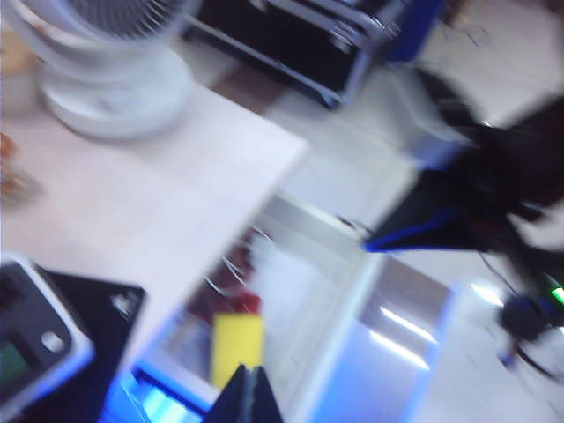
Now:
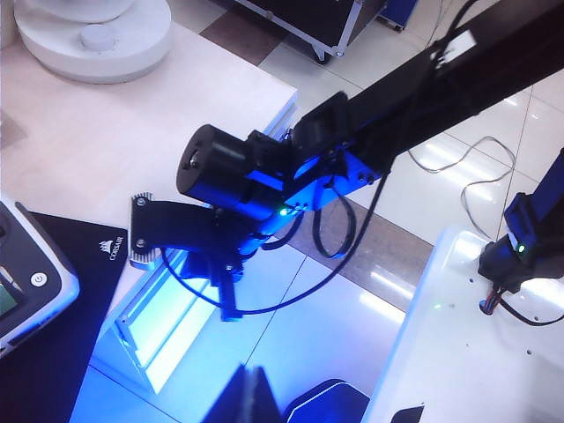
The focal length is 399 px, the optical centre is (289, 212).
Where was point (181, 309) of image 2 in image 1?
hidden
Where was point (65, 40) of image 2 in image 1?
[86, 101]
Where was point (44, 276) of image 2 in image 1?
[58, 339]
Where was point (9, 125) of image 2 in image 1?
[29, 184]
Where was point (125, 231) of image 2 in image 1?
[139, 290]
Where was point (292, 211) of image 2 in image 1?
moved
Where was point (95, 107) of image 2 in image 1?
[112, 164]
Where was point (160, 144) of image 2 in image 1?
[175, 199]
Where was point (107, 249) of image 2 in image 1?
[124, 310]
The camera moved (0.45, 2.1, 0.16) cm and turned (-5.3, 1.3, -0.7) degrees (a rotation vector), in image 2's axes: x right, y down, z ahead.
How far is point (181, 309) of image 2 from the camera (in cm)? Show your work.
Same point in image 1: hidden, so can't triangulate
Depth by eye ≈ 75.2 cm
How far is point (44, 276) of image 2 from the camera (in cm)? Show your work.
Same point in image 1: (58, 339)
Lens distortion: small
Corrected for the turn = (58, 339) rotated by (5.3, -1.3, 0.7) degrees = (50, 298)
Disparity in y = 298 - 276 = 22 px
Pixels from centre = 298 - 212 = 86 px
Depth = (focal length · move down - pixels from centre · move ahead) / disparity = (399 · 2.1 - 86 · 0.16) / 22 = (837.9 - 13.76) / 22 = 824.14 / 22 = 37.5 cm
